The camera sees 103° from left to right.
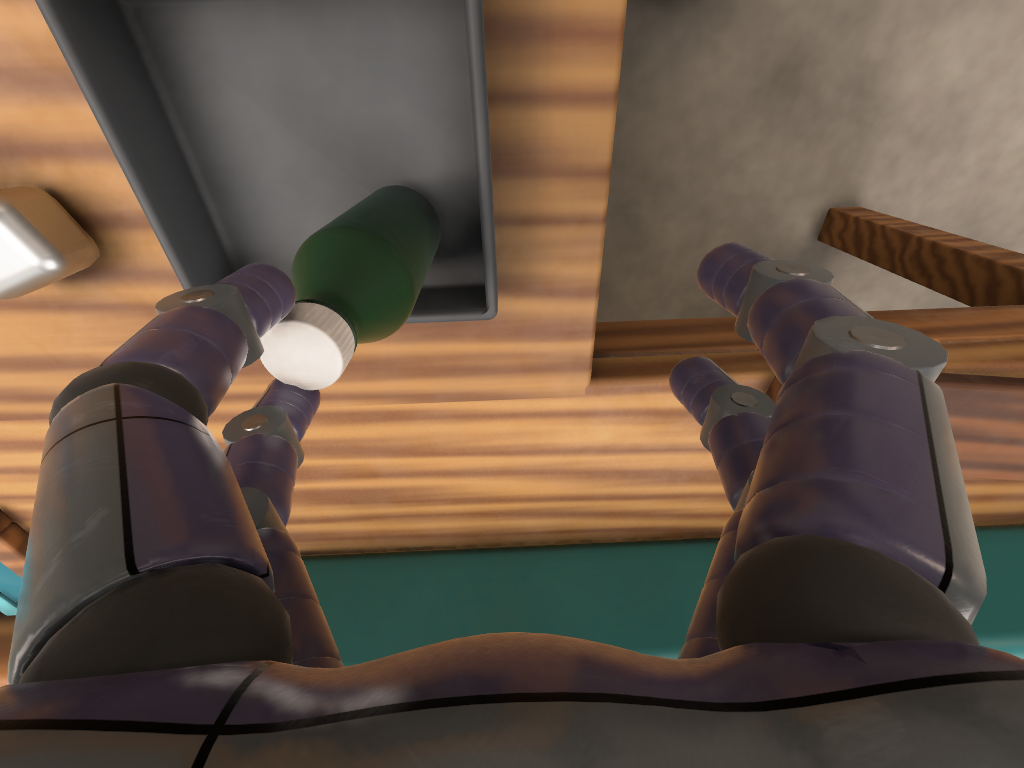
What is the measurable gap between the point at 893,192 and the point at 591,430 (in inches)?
51.34

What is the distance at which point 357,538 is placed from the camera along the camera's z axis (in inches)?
21.56

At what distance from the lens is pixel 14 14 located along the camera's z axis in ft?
0.806

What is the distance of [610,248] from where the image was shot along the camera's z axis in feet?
3.880

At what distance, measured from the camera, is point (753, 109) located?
99.9 centimetres

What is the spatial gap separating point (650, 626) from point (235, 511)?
1.704 feet

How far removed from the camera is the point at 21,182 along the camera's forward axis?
0.973 feet

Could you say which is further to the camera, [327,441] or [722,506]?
[722,506]

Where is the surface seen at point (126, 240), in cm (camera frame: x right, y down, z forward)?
(-30.5, -11.3, 32.2)

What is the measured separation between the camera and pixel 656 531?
1.830ft

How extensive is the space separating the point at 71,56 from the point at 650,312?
1282mm

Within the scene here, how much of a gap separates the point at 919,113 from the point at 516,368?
1.353 meters

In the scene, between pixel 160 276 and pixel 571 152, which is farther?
pixel 160 276

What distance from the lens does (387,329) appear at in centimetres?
20.2

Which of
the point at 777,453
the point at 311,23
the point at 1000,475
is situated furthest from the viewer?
the point at 1000,475

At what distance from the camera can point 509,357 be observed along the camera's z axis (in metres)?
0.393

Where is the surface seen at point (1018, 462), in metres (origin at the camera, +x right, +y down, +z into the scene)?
(0.575, 0.089, 0.462)

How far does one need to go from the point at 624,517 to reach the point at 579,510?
64 millimetres

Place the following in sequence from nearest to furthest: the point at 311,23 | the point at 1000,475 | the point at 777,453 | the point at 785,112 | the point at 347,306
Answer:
the point at 777,453, the point at 347,306, the point at 311,23, the point at 1000,475, the point at 785,112

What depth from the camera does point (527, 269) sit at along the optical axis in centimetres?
34.4

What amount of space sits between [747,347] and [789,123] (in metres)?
0.936

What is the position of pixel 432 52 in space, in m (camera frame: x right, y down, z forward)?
(-0.050, -0.208, 0.255)

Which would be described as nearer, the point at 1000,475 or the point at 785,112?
the point at 1000,475
